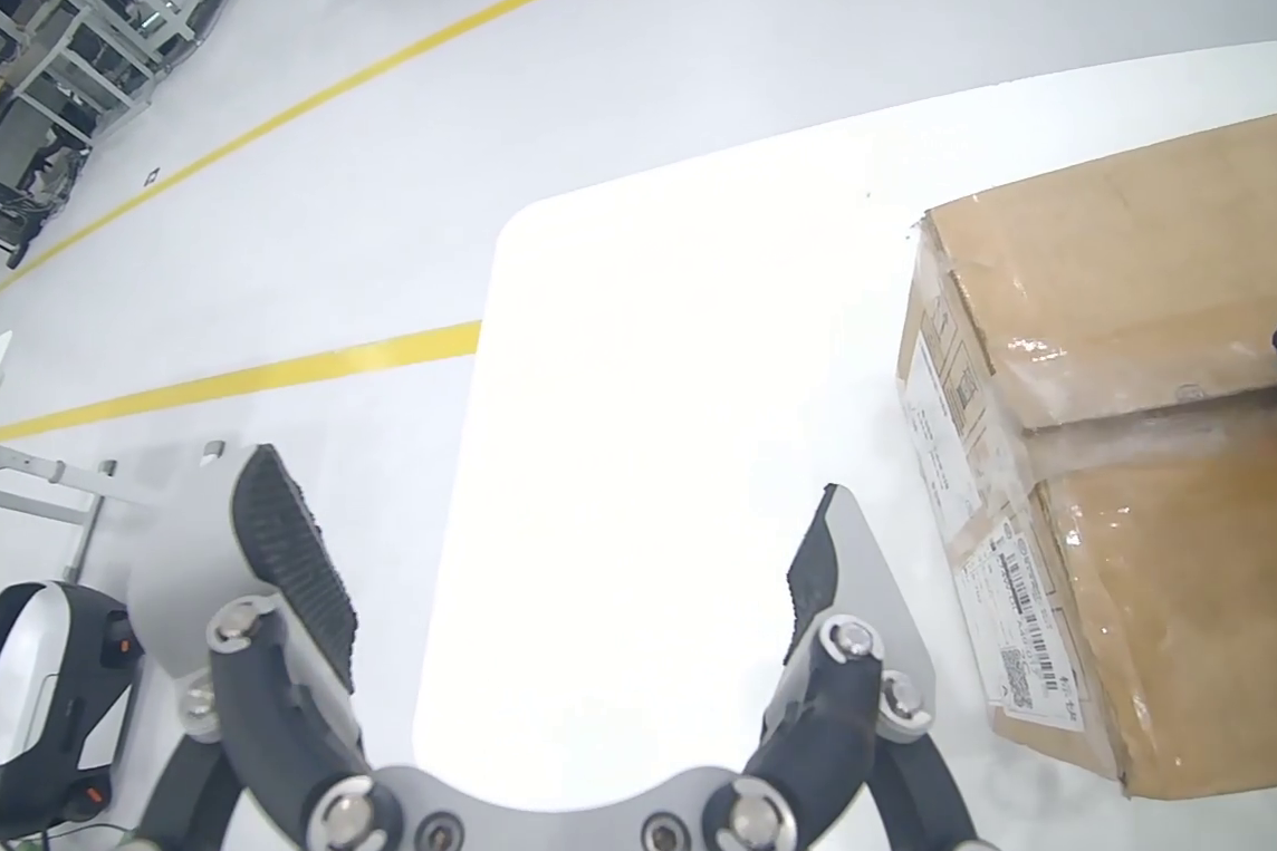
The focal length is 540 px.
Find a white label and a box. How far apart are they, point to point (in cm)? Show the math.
White label: pixel (1023, 660), depth ≈ 22.5 cm
Box: pixel (1097, 403), depth ≈ 18.8 cm
Difference across the image ≈ 11.0 cm
Depth difference = 22.5 − 18.8 = 3.7 cm
Straight-line distance = √(difference across the image² + depth difference²) = √(11.0² + 3.7²) = 11.6 cm
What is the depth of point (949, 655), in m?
0.311
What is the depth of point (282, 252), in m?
1.994
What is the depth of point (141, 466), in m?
1.948
